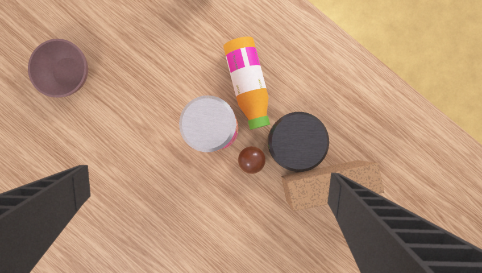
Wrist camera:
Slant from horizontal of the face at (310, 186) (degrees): 0
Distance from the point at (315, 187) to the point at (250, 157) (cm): 10
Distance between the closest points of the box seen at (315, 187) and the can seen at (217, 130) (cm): 9
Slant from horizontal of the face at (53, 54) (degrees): 49
